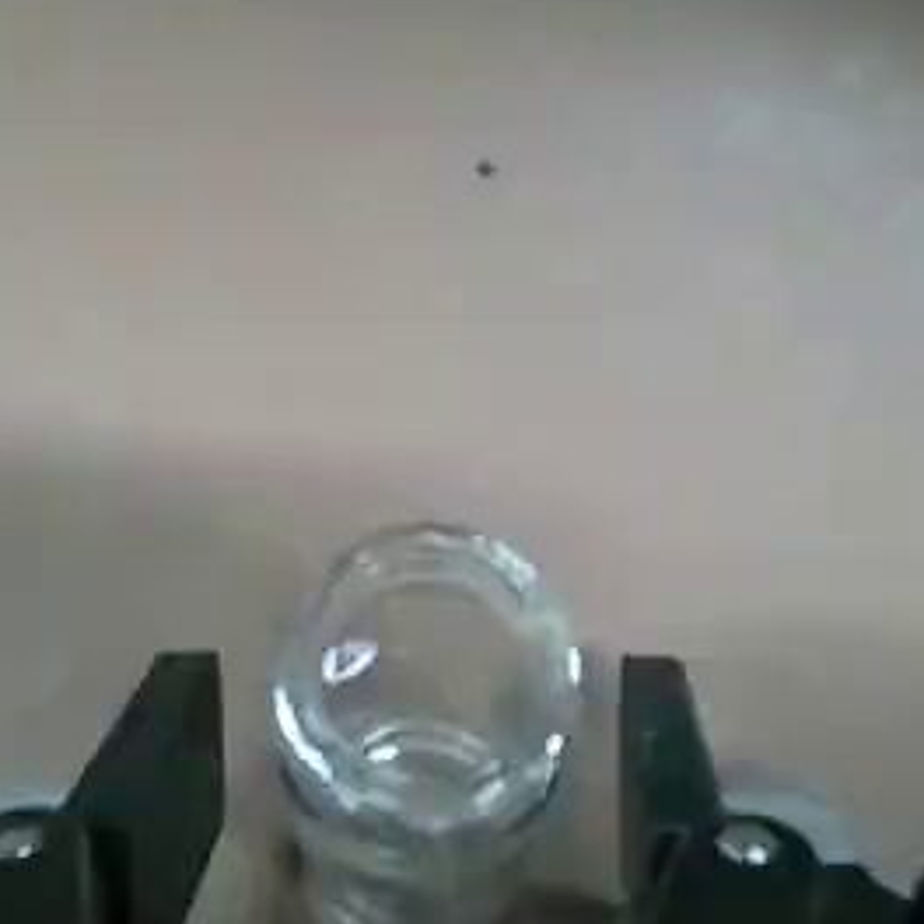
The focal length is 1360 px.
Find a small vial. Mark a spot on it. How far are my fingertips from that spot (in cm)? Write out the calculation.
Where the fingertips would meet: at (424, 715), depth ≈ 15.6 cm
Small vial: at (432, 666), depth ≈ 13.7 cm
Forward = object depth - fingertip depth = 13.7 - 15.6 = -1.9 cm
Right of the fingertips ≈ 0.2 cm
Down from the fingertips ≈ -1.1 cm
Distance = √(forward² + right² + down²) = √((-1.9)² + 0.2² + (-1.1)²) = 2.2 cm
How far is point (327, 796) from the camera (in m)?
0.132
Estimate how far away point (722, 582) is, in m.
0.183
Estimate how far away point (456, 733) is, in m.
0.135
